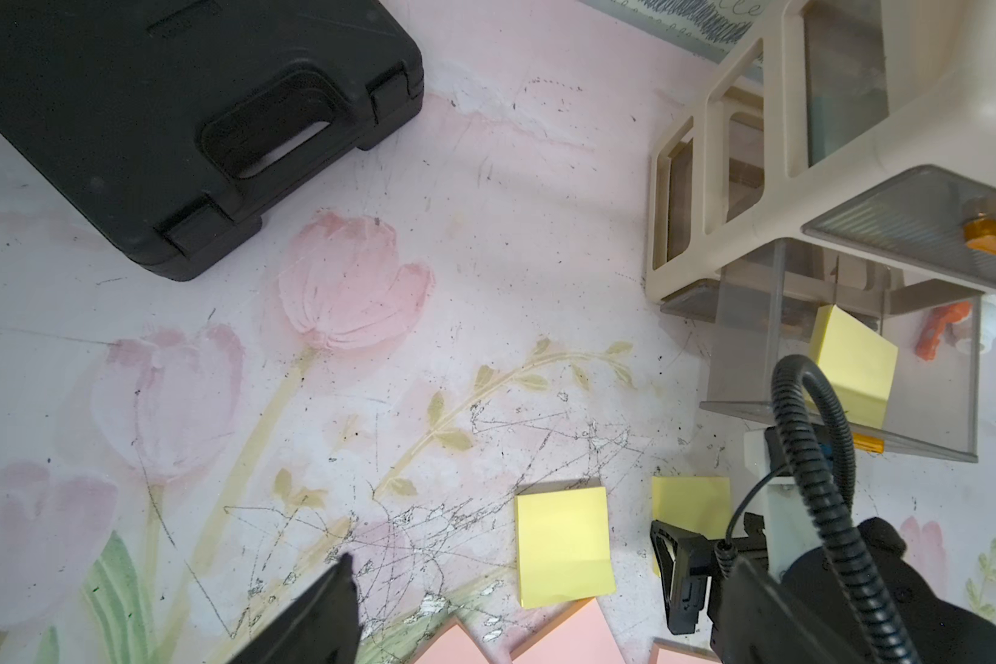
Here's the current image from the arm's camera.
Question: What width must the gripper clear to close on the yellow sticky note near (564, 542), in cm?
Answer: Approx. 7.6 cm.

